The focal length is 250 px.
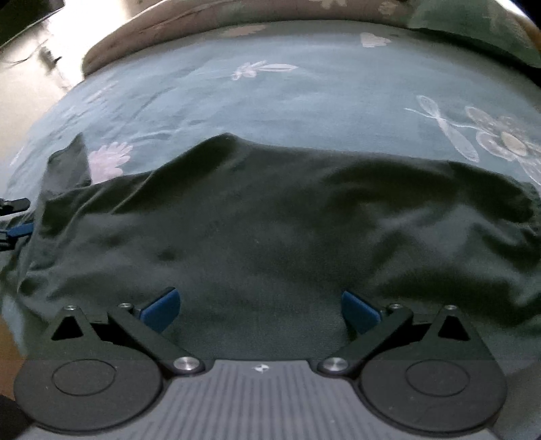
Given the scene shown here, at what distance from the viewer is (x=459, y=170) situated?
155mm

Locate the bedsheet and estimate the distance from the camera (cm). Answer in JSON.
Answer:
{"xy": [304, 102], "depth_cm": 27.0}

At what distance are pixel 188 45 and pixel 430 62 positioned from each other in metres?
0.658

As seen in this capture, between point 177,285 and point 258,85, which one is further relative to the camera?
point 258,85

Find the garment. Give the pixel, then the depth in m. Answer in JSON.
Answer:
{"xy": [271, 220], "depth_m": 0.179}

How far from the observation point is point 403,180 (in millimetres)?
170

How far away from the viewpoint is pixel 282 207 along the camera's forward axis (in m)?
0.182

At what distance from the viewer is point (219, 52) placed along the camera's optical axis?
46.2 centimetres

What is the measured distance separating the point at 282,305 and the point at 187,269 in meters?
0.073

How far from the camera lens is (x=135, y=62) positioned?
645 mm

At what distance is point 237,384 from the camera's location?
0.051 meters

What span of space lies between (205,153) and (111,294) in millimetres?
148

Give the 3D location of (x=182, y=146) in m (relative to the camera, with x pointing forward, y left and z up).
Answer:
(0.270, 0.094, 0.101)

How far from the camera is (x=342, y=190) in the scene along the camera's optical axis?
17.6 cm

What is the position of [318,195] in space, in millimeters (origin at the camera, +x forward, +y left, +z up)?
(180, -40, 28)

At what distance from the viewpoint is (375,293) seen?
139 mm

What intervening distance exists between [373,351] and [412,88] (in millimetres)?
349

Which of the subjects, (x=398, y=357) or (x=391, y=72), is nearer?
(x=398, y=357)

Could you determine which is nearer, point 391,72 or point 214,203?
point 214,203
